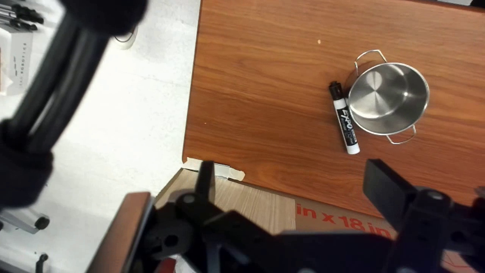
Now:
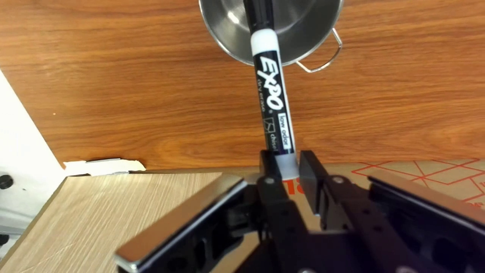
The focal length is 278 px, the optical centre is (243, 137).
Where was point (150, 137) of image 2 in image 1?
[257, 158]
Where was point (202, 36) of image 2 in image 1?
[325, 106]
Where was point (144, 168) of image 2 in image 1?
[241, 179]
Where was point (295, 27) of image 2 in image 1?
[385, 117]
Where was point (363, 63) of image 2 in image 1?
[417, 151]
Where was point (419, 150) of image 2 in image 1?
hidden
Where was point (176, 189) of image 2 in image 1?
[262, 200]
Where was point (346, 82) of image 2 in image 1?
[403, 160]
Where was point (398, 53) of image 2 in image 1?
[439, 152]
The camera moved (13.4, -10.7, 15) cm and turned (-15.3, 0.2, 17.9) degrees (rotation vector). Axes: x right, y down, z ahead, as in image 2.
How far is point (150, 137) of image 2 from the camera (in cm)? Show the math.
Same point in image 1: (257, 158)
Lens distortion: small
Corrected for the turn = (257, 158) rotated by (15.3, -0.2, -17.9) degrees = (250, 79)
Disparity in x = 250 - 150 = 100 px
Pixels from centre = 250 - 243 = 7 px
Depth = (focal length · move right - pixels from centre · move ahead) / disparity = (278 · 13.4 - 7 · 15) / 100 = (3725.2 - 105) / 100 = 3620.2 / 100 = 36.2 cm
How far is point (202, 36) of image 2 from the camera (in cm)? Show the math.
Same point in image 1: (325, 106)
Lens distortion: small
Corrected for the turn = (325, 106) rotated by (15.3, -0.2, -17.9) degrees = (304, 1)
Disparity in x = 304 - 202 = 102 px
Pixels from centre = 304 - 243 = 61 px
Depth = (focal length · move right - pixels from centre · move ahead) / disparity = (278 · 13.4 - 61 · 15) / 102 = (3725.2 - 915) / 102 = 2810.2 / 102 = 27.6 cm
